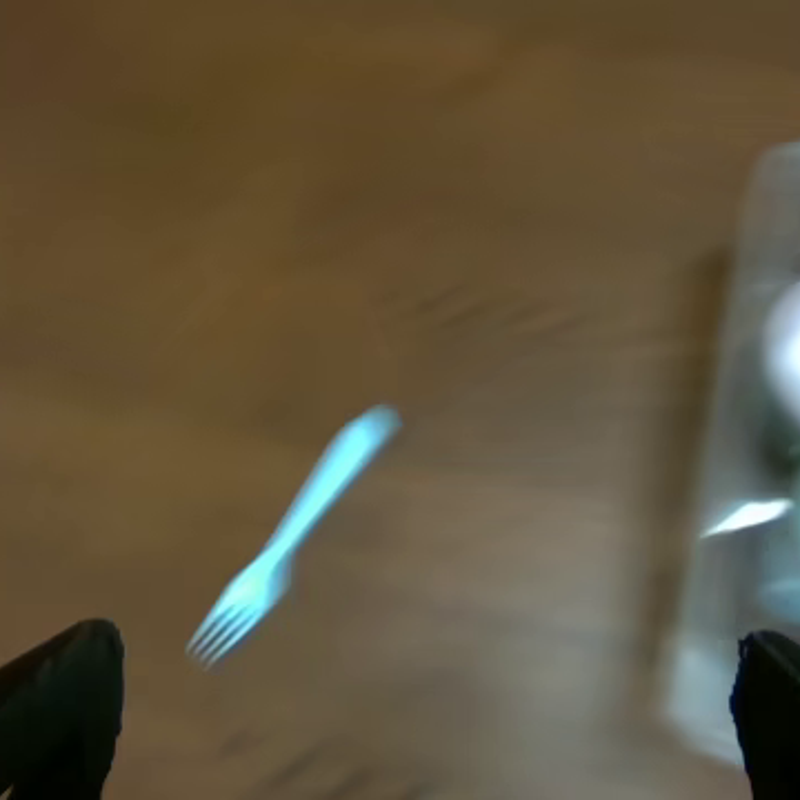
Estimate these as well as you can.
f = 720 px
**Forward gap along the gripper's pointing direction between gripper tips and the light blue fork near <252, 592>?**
24.6 centimetres

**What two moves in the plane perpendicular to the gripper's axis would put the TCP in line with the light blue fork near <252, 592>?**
left by 10.3 centimetres / down by 20.2 centimetres

